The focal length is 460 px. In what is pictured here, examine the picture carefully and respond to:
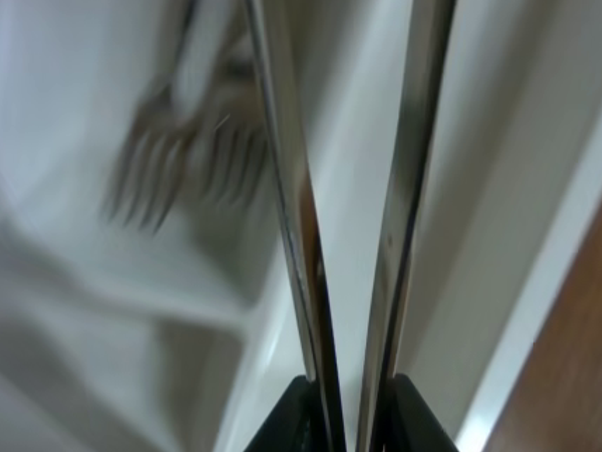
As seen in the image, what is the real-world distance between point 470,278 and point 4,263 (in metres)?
0.208

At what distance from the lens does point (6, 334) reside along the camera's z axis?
0.712 feet

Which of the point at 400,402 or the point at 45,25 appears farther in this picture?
the point at 45,25

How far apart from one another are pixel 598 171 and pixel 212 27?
16.2 centimetres

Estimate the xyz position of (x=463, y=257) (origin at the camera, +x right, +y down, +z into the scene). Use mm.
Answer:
(80, 16, 216)

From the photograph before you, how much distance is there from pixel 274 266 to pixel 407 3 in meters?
0.123

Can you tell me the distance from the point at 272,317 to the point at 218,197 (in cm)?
6.0

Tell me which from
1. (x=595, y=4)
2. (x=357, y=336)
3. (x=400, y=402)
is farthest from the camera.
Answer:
(x=357, y=336)

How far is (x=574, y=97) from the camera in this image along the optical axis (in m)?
0.173

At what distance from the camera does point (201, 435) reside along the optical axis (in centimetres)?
21.1

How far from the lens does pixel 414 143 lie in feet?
0.671

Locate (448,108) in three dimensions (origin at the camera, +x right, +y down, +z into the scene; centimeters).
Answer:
(6.7, -5.3, 20.1)

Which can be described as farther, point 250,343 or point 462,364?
point 462,364

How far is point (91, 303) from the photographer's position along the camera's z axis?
0.217m

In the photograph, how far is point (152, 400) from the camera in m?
0.229

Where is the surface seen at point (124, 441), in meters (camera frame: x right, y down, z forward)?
(-0.087, 0.107, 0.234)

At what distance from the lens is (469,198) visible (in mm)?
211

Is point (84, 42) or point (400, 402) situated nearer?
point (400, 402)

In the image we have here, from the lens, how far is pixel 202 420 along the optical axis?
215 mm

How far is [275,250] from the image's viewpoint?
17.8cm

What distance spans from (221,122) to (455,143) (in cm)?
10.5

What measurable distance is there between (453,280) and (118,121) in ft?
0.547

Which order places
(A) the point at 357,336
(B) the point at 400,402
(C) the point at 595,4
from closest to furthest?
1. (B) the point at 400,402
2. (C) the point at 595,4
3. (A) the point at 357,336
